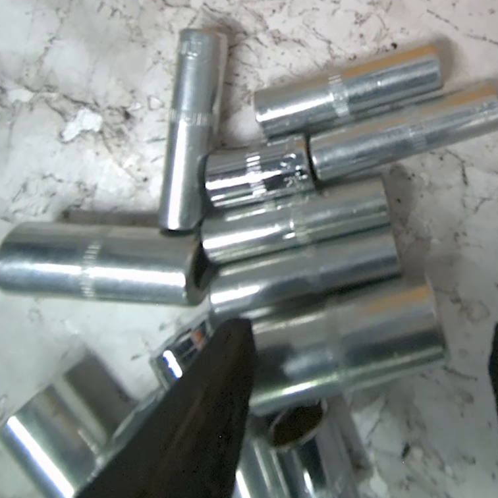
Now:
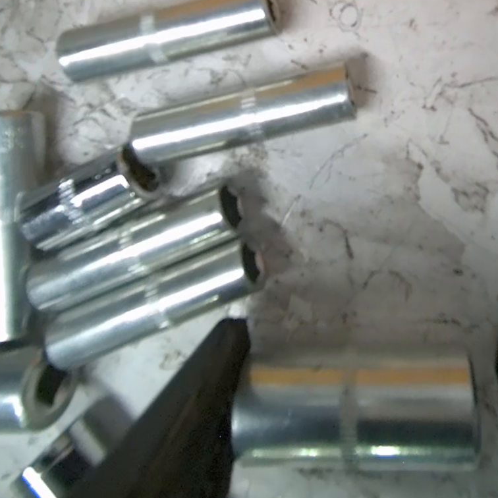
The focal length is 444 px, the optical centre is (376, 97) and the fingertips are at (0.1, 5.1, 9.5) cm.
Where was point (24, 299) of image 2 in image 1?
[201, 190]
